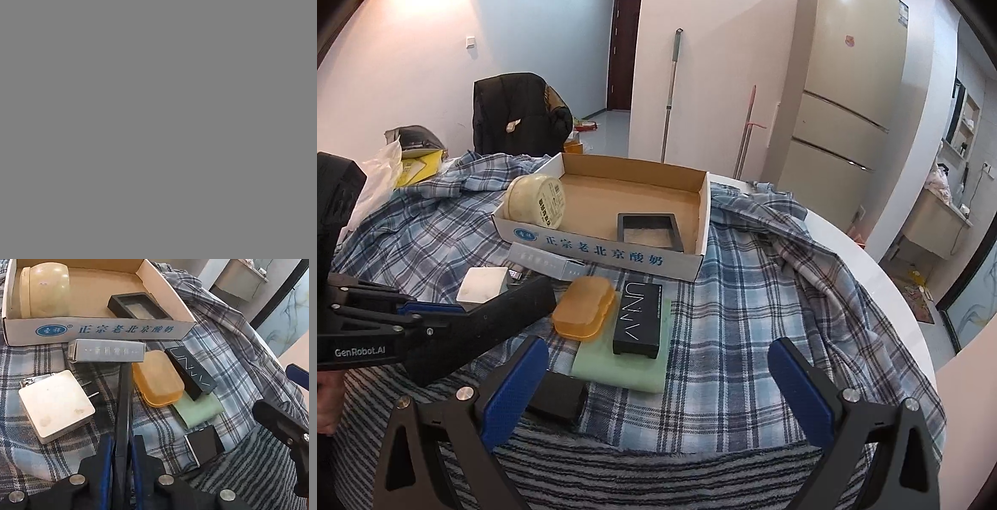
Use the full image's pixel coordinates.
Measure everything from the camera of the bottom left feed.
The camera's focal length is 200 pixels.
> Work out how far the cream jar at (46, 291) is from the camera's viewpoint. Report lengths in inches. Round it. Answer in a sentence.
The depth of the cream jar at (46, 291) is 6 in.
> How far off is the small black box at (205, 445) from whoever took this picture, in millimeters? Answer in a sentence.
From the viewpoint of this photo, the small black box at (205, 445) is 170 mm away.
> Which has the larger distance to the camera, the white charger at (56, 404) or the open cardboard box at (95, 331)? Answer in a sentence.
Of the white charger at (56, 404) and the open cardboard box at (95, 331), the more distant from the viewpoint is the open cardboard box.
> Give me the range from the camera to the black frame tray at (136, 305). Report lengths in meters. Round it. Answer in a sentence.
From the viewpoint of this photo, the black frame tray at (136, 305) is 0.29 m away.
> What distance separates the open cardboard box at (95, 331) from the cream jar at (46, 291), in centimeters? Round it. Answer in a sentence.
In the real scene, the open cardboard box at (95, 331) and the cream jar at (46, 291) are separated by 7 cm, point to point.
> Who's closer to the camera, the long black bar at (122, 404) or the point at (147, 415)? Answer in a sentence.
In the depth comparison of the long black bar at (122, 404) and the point at (147, 415), the closer one is the long black bar at (122, 404).
